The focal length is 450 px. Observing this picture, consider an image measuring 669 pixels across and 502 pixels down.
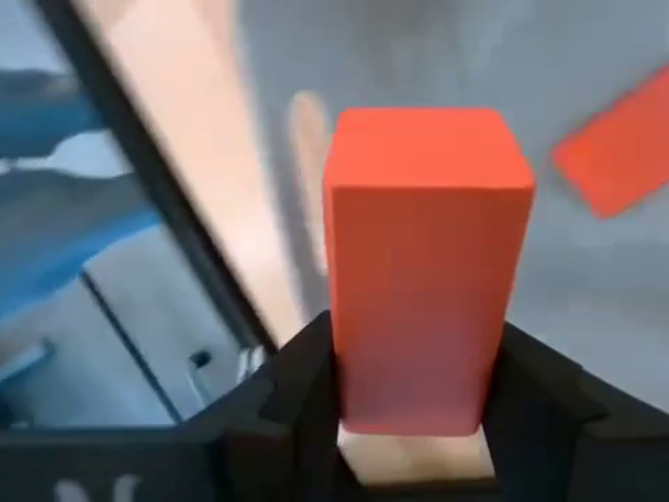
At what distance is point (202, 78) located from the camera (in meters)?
0.223

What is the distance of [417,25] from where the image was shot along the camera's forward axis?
6.44 inches

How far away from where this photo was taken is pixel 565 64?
0.471 feet

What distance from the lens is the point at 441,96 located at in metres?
0.168

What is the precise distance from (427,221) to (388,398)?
4.0 cm

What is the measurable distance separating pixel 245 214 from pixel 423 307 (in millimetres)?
179

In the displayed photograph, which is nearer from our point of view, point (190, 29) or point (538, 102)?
point (538, 102)

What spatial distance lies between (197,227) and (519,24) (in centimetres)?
19.1

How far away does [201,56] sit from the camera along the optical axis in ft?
0.716

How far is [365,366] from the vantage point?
8.4 cm

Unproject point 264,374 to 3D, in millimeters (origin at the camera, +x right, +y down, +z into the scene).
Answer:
(-11, 19, 71)

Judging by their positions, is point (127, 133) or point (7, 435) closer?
point (7, 435)

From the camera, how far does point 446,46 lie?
161mm

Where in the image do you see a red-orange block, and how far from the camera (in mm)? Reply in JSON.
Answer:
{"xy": [425, 239], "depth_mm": 68}

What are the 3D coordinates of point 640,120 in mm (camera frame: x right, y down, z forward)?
(81, -35, 113)

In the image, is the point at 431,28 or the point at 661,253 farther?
the point at 431,28

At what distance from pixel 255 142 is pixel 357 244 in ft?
0.540

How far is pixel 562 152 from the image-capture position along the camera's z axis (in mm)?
129
